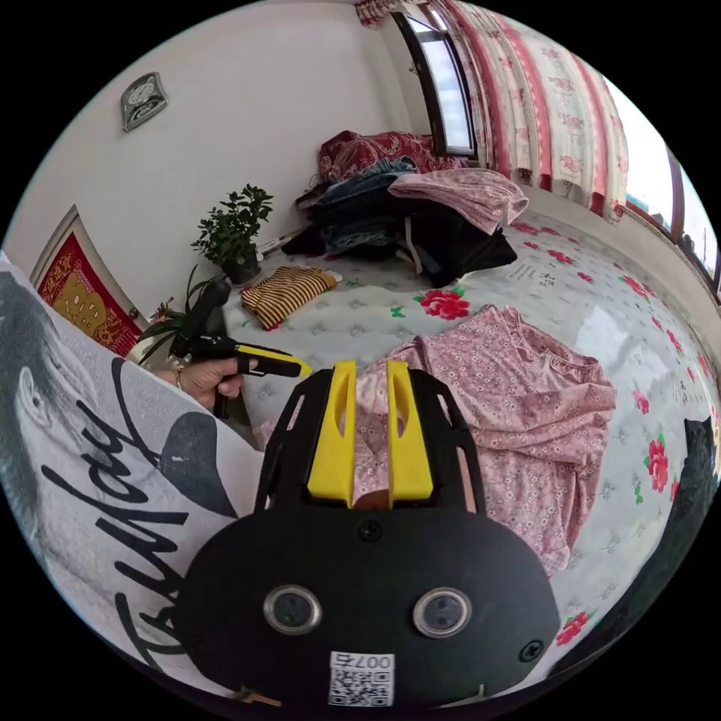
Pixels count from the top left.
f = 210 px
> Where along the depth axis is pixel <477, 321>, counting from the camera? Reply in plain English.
The z-distance from the camera to pixel <477, 321> is 44cm.
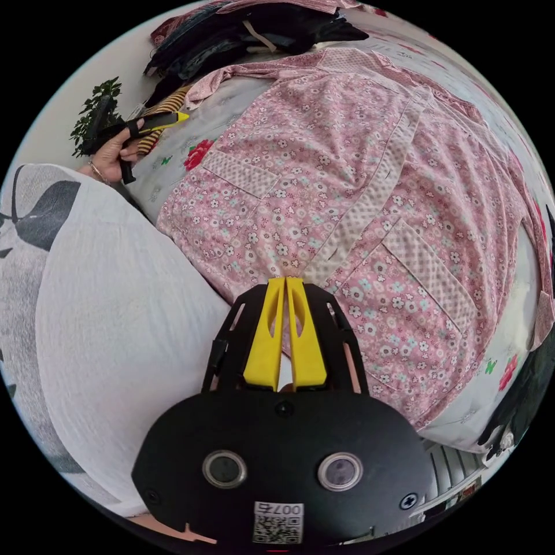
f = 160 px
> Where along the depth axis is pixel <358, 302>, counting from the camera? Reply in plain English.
The z-distance from the camera to pixel <358, 302> is 15cm.
